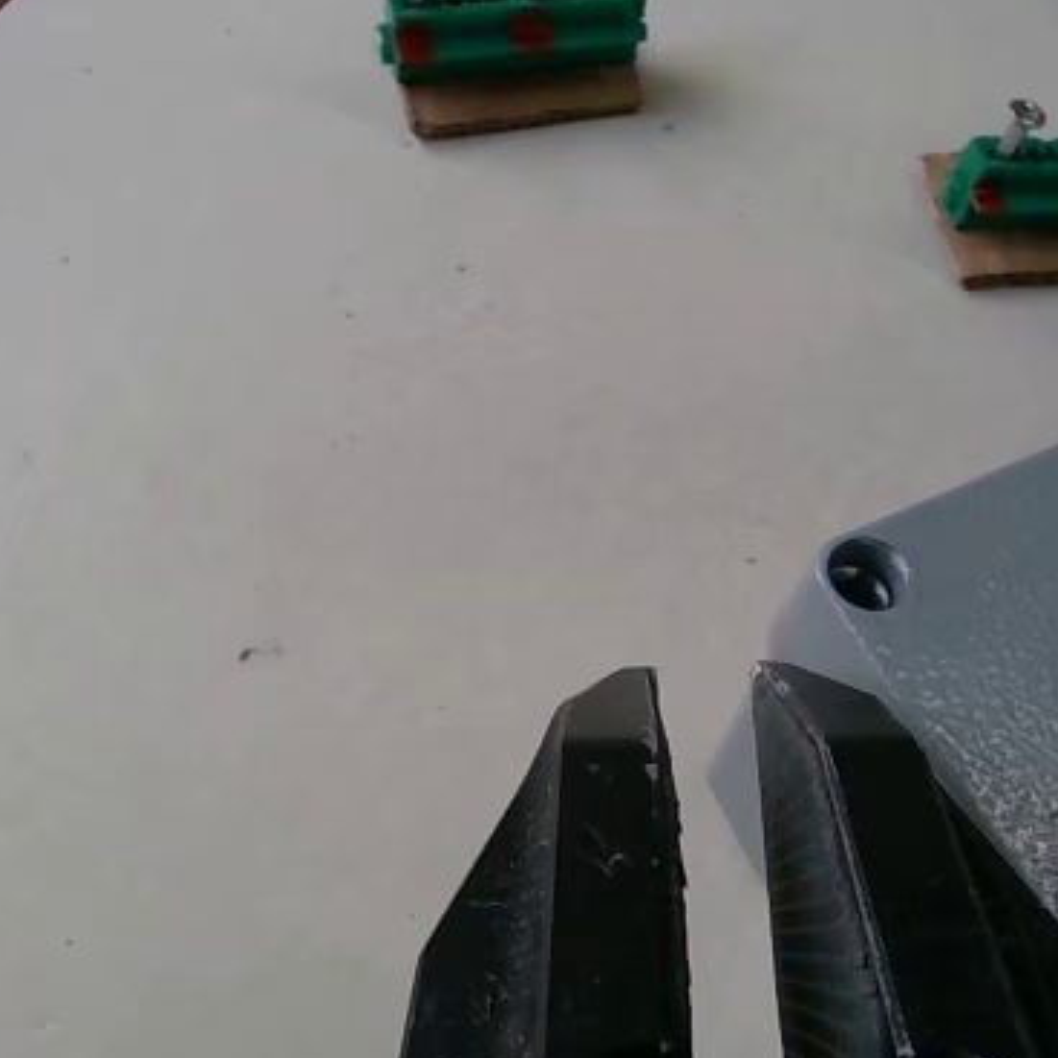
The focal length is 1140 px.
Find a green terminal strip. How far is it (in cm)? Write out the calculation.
Location: (468, 30)
Opposite edges: (382, 38), (643, 9)
Span in pixels = sqrt((643 - 382)**2 + (38 - 9)**2) = 263 px
Real span ~ 4.7 cm
Distance from the camera = focal length * real span / span in pixels = 1140 * 4.7 / 263 = 20.4 cm
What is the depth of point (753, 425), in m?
0.183
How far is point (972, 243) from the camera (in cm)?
20.5
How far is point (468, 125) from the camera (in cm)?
20.1
